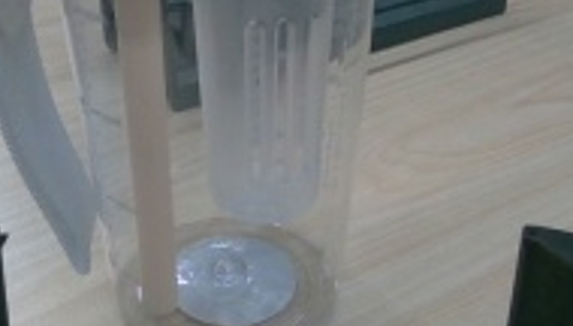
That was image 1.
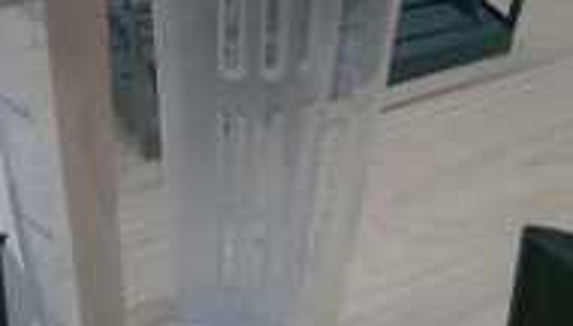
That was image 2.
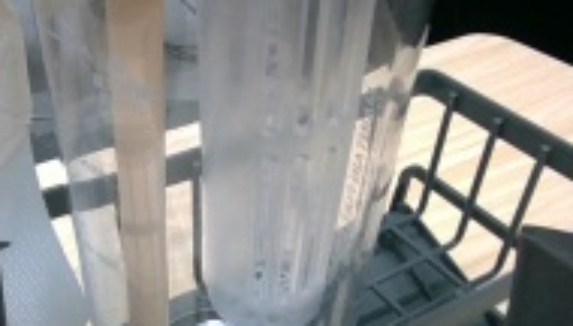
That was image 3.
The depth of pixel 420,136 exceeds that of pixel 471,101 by 179 mm.
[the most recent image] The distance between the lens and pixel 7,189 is 125 mm.
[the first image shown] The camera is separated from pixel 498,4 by 415 mm.
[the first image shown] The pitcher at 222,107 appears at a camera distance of 145 mm.
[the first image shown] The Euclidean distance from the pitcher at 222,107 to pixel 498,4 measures 315 mm.
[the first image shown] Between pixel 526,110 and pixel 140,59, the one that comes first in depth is pixel 140,59.
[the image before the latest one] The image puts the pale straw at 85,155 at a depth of 102 mm.
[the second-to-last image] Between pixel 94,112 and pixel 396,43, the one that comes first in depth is pixel 94,112.
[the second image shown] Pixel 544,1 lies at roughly 473 mm from the camera.
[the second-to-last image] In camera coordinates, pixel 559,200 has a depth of 267 mm.
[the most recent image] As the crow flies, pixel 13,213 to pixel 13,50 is 34 mm.
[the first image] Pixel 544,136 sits 296 mm from the camera.
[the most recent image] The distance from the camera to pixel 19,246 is 132 mm.
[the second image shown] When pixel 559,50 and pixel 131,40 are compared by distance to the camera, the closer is pixel 131,40.
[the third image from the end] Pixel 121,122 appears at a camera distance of 147 mm.
